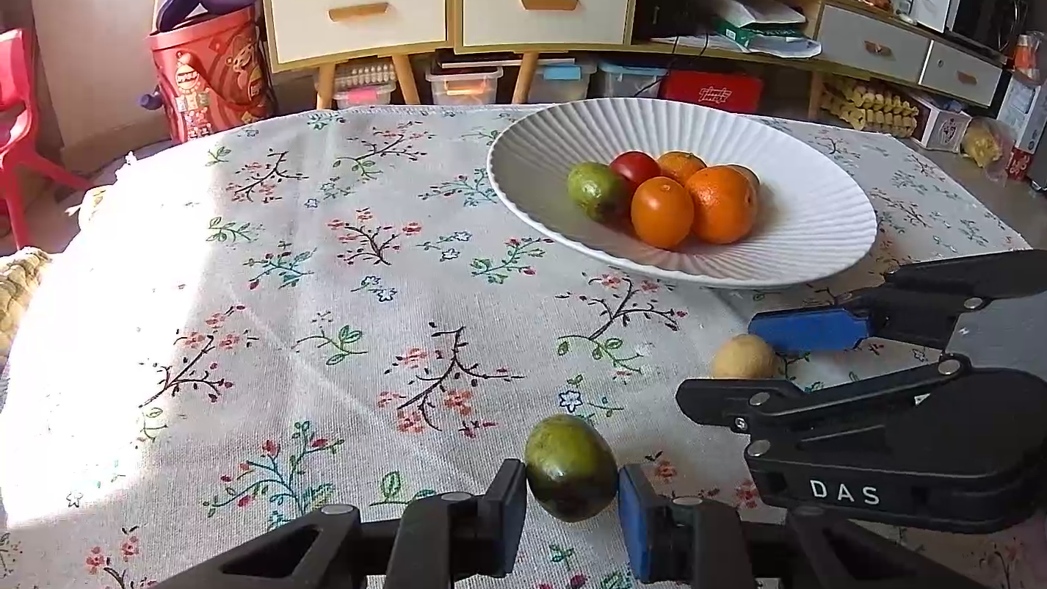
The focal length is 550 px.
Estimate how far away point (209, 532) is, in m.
0.148
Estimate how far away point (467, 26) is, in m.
0.963
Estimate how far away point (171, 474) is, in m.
0.159
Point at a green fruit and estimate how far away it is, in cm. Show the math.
Pixel: (573, 471)
Opposite edges: (539, 423), (598, 512)
Size in pixels = √((598 − 539)² + (512 − 423)²) = 107 px
Physical size ≈ 3.0 cm
Depth = focal length × physical size / size in pixels = 550 × 3.0 / 107 = 15.4 cm
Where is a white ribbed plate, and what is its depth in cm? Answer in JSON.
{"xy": [817, 222], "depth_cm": 27.0}
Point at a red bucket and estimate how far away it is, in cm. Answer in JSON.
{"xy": [210, 63], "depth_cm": 81.8}
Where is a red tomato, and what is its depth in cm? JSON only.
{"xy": [634, 166], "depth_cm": 27.2}
